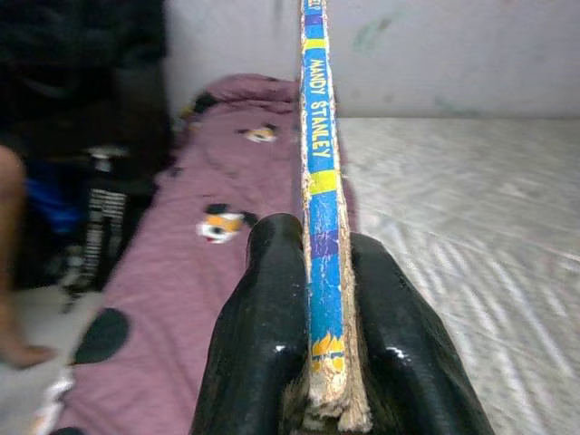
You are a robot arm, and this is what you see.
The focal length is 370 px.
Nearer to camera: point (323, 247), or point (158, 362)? Point (323, 247).
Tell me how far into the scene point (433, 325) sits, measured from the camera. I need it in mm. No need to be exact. Around 64 mm.
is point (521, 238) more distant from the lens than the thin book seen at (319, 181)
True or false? True.
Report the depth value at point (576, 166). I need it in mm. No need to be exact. Around 1023 mm.
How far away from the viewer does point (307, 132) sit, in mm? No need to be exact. Around 99 mm.
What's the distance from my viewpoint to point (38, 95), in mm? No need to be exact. Around 934 mm.
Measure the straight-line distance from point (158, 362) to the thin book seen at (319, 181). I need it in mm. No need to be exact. Around 476 mm.
